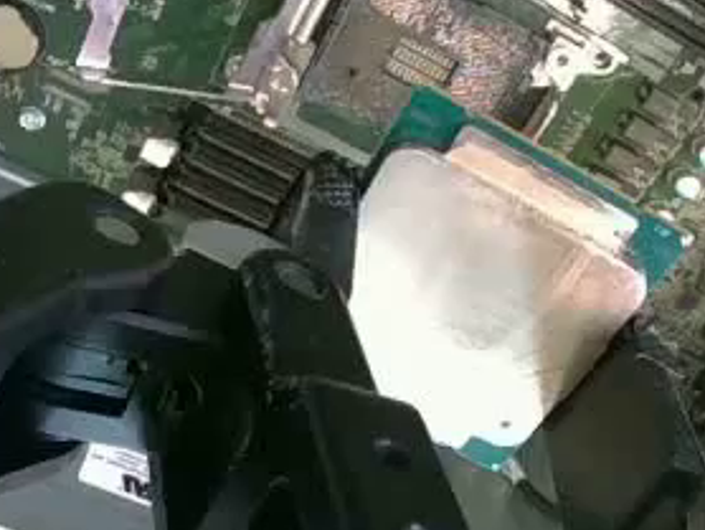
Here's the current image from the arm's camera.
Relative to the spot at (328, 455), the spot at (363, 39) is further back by 22.2 centimeters.
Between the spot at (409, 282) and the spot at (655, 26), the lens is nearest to the spot at (409, 282).
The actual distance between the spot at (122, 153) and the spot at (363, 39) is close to 8.8 centimeters.
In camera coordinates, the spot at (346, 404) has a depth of 8.8 centimeters.
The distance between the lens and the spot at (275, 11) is 30.4 centimeters.
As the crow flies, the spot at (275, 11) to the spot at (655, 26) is 11.1 centimeters.
